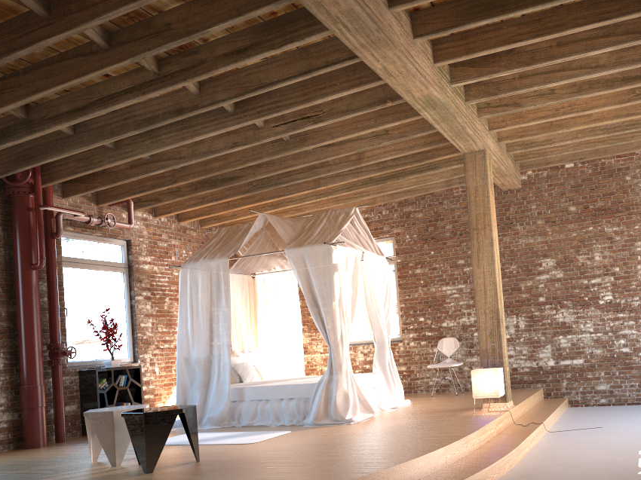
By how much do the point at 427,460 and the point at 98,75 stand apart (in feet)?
13.4

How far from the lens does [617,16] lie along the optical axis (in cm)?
556

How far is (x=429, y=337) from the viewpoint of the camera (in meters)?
10.8

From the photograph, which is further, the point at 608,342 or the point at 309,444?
the point at 608,342

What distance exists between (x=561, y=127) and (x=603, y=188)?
192 centimetres

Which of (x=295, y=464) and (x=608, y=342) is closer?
(x=295, y=464)

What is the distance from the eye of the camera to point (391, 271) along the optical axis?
11.3 metres

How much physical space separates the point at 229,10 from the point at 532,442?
4938 millimetres

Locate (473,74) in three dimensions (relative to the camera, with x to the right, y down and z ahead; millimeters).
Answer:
(1491, -1606, 6661)

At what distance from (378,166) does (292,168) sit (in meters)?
1.40

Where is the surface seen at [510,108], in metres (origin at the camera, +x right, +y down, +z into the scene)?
(2.14, -1.48, 7.64)

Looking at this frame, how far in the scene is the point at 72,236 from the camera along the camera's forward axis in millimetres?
9069

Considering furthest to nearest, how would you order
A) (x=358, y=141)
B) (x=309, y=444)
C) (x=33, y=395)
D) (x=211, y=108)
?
(x=358, y=141) > (x=33, y=395) > (x=211, y=108) > (x=309, y=444)

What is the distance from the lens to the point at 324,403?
7548mm

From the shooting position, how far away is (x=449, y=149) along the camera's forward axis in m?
9.13

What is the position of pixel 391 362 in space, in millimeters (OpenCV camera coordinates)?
(990, 1686, 9049)

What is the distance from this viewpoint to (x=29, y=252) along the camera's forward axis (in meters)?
7.96

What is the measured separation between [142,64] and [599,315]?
23.8 feet

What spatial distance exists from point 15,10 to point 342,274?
171 inches

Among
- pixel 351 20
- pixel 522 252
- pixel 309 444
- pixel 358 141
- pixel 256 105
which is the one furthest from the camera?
pixel 522 252

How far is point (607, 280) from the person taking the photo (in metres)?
9.68

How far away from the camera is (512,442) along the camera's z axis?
614 cm

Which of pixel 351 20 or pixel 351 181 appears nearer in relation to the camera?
pixel 351 20
